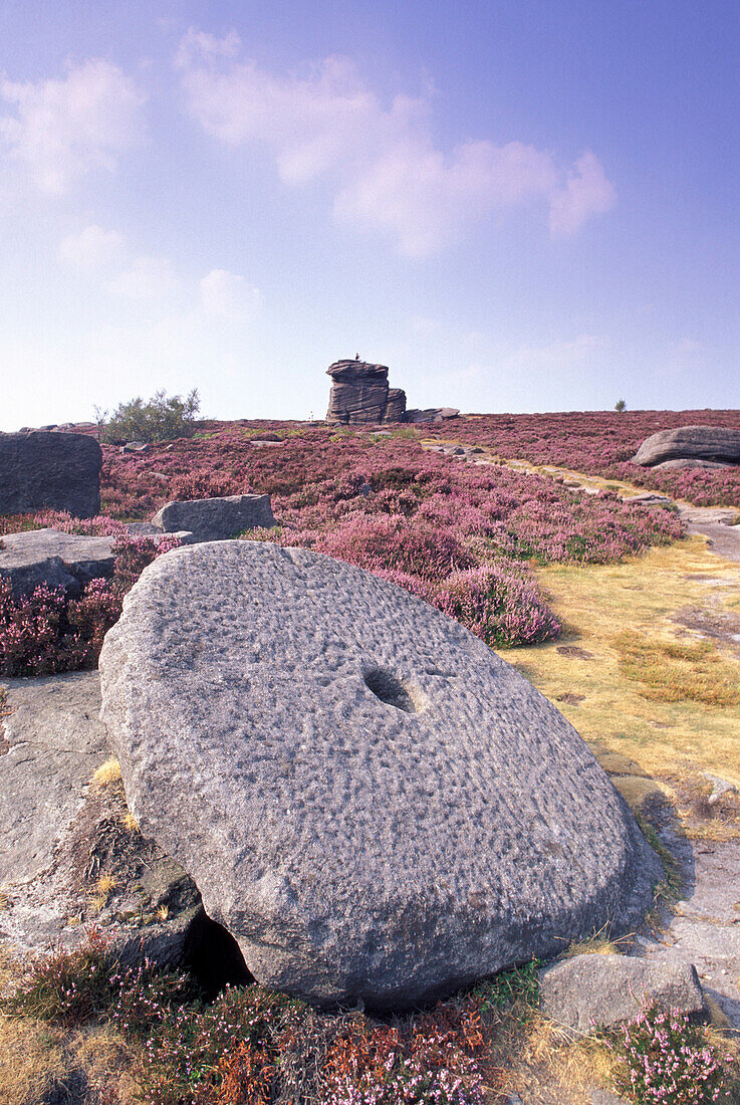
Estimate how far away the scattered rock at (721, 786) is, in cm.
406.2
